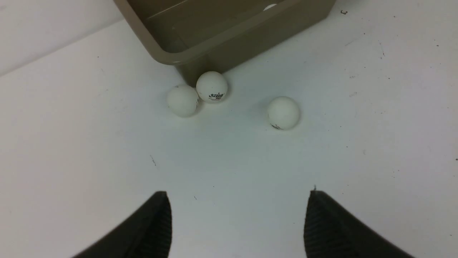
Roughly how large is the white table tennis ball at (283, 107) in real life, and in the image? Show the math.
Real size: about 3.9 cm
Edge pixels: (283, 96), (283, 129)
Apparent size = 129 - 96 = 33 px
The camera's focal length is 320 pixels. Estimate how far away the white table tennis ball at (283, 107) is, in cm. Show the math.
Depth = focal length * real size / apparent size = 320 * 3.9 / 33 = 37.8 cm
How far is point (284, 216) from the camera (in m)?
0.341
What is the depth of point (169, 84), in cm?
44.5
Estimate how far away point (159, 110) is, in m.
0.423
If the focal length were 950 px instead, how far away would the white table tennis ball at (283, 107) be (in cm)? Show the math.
Depth = focal length * real size / apparent size = 950 * 3.9 / 33 = 112.3 cm
